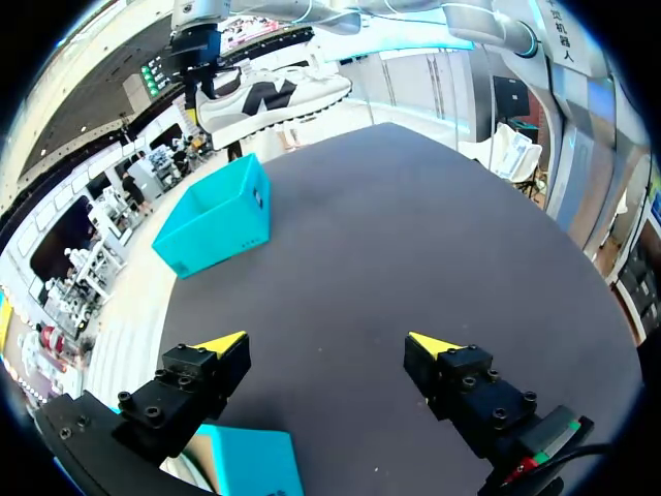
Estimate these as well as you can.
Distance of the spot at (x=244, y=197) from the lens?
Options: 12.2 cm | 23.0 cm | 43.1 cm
43.1 cm
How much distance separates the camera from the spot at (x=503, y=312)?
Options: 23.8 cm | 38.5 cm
23.8 cm
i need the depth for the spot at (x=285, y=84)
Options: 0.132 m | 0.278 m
0.278 m
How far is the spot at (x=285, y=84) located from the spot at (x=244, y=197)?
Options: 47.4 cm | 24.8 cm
24.8 cm
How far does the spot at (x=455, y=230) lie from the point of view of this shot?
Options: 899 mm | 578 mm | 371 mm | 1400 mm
371 mm
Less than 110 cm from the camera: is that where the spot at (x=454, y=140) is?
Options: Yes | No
No
